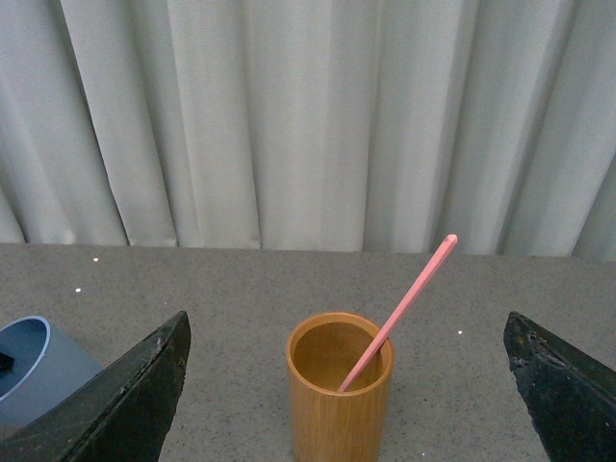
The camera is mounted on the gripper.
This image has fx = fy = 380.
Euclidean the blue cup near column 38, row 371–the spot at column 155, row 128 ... 37 cm.
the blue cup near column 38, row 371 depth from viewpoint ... 31 cm.
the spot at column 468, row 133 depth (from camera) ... 58 cm.
